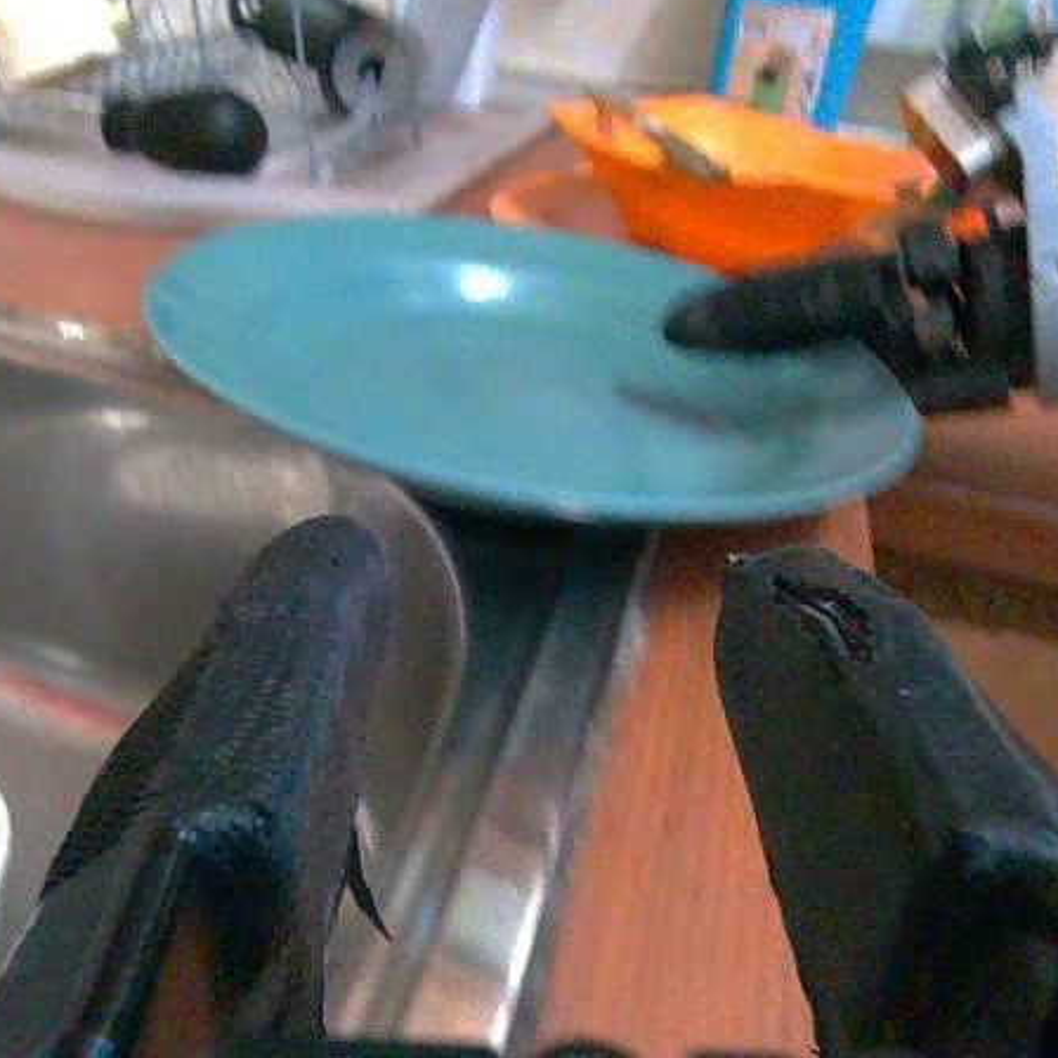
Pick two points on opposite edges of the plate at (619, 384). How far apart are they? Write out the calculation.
Actual size ≈ 21.2 cm
Edges: (145, 310), (919, 432)
Apparent size = √((919 - 145)² + (432 - 310)²) = 784 px
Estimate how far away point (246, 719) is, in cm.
6.6
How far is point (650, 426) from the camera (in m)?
0.312
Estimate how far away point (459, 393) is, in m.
0.315
